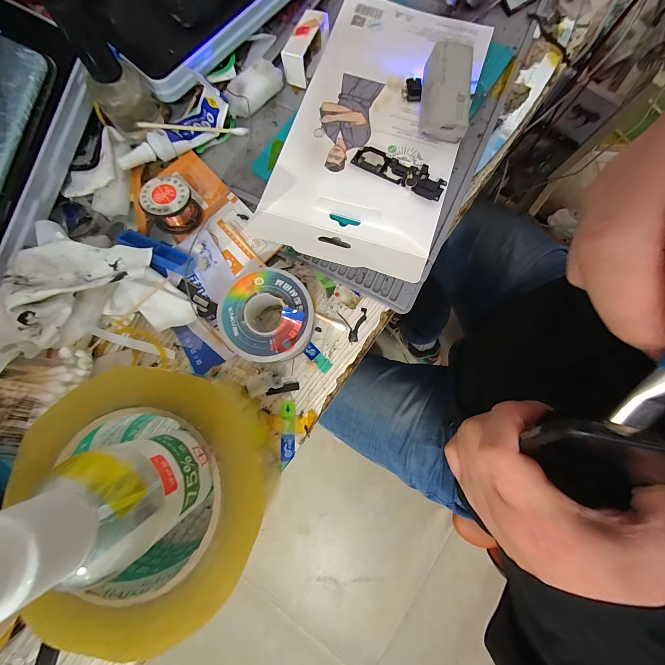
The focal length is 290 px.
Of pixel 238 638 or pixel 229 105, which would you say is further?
pixel 238 638

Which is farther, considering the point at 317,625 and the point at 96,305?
the point at 317,625

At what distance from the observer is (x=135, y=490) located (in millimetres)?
91

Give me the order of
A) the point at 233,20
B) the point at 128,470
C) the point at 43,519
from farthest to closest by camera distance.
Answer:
the point at 233,20, the point at 128,470, the point at 43,519

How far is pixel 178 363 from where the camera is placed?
194 mm

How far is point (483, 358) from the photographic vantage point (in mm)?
360

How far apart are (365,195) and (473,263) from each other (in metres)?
0.351

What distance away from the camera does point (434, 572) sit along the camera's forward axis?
2.764 feet

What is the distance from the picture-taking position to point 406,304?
200 mm

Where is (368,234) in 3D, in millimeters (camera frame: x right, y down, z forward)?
(24, -66, 195)

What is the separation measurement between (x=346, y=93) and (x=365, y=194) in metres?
0.087

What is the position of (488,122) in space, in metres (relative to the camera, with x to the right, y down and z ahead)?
(0.119, -0.160, 0.222)

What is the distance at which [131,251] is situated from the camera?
0.606 feet

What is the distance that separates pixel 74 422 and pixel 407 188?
0.233m

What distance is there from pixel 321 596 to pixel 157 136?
3.527ft

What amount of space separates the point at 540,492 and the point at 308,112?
278mm

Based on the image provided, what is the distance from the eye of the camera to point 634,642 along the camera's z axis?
14.1 centimetres

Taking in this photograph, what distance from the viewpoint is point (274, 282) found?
16.9 cm

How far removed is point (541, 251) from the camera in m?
0.447

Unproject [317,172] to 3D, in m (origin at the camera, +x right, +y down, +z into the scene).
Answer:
(-0.011, -0.113, 0.206)

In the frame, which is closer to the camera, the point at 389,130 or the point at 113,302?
the point at 113,302

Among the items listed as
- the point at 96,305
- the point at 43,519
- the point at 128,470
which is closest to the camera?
the point at 43,519

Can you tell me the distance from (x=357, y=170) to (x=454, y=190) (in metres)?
0.073
